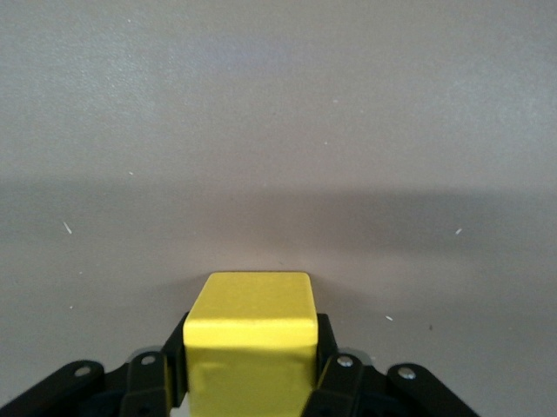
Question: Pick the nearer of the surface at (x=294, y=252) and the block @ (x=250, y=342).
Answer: The block @ (x=250, y=342) is closer.

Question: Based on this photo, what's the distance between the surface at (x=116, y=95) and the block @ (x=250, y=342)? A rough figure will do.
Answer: Approximately 12cm.

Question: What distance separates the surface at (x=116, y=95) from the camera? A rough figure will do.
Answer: Somewhere near 15cm.

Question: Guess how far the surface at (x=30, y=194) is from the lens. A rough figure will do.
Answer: Approximately 16cm.

